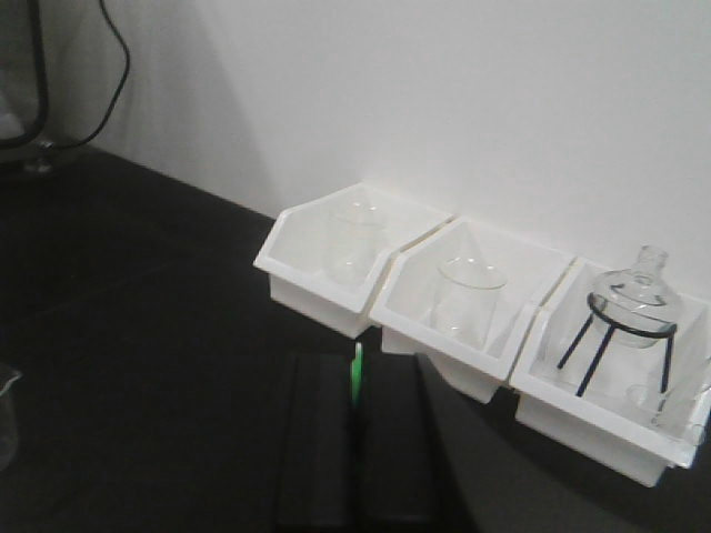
> Is the distance from the camera to the spot at pixel column 24, row 108 greater than the distance to the spot at pixel column 399, row 343? (Y/N)
Y
> Is the distance from the camera to the spot at pixel column 321, row 486 greater than the distance to the spot at pixel column 708, row 60? (Y/N)
N
> What distance is the spot at pixel column 418, row 331 from the camera at?
The range from the camera to the spot at pixel column 418, row 331 is 22.1 inches.
> How far does the spot at pixel column 541, row 325 lie from the point of view of this shot?
Relative to the camera, the spot at pixel column 541, row 325 sits at a depth of 20.8 inches.
> The spot at pixel column 537, row 338 — depth?
From where the picture was taken, the spot at pixel column 537, row 338 is about 20.7 inches away.
